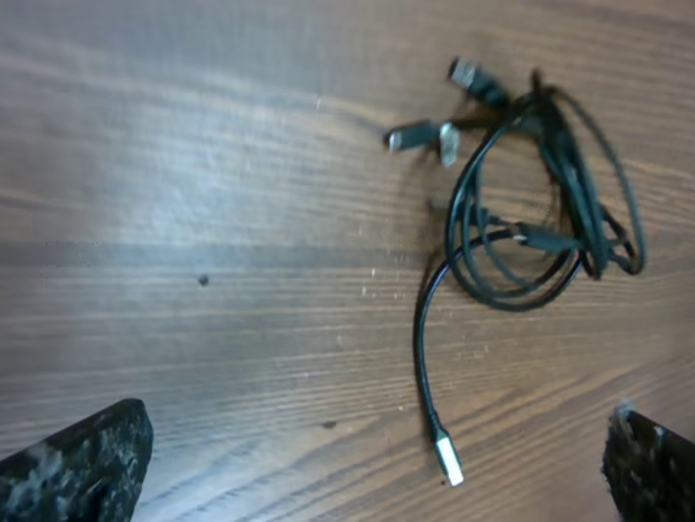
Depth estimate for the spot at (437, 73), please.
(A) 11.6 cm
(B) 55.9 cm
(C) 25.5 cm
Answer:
(C)
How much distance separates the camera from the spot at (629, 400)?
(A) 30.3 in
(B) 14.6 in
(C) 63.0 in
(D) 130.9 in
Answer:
(B)
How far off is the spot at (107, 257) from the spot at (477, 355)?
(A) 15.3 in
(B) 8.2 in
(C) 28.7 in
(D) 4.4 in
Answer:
(B)
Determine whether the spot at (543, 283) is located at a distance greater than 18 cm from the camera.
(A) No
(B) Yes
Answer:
(B)
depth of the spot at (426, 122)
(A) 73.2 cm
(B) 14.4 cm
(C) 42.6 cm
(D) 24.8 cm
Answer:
(D)
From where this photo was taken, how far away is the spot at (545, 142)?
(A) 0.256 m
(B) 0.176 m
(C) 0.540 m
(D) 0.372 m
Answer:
(A)
